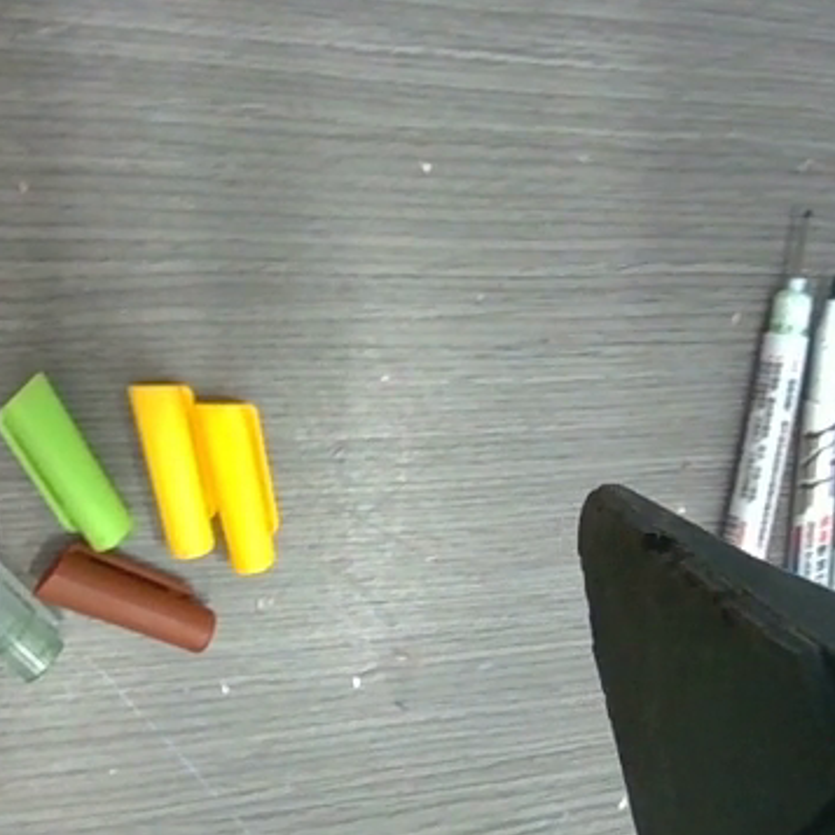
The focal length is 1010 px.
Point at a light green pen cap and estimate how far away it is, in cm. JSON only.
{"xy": [36, 426], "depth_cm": 21.7}
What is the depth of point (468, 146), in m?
0.25
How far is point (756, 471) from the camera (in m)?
0.28
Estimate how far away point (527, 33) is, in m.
0.25
